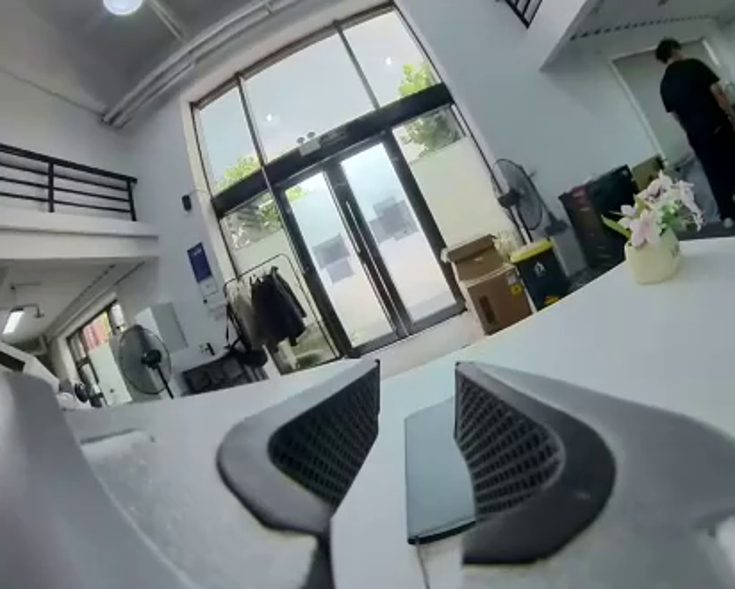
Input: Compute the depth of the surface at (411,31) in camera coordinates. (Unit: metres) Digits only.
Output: 2.475
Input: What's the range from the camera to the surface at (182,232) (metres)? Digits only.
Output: 3.316
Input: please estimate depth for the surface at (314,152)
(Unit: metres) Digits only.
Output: 3.016
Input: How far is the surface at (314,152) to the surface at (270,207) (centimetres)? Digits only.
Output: 90.8
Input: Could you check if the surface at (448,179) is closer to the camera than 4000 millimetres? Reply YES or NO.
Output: YES.
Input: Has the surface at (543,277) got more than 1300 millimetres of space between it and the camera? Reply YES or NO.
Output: YES.
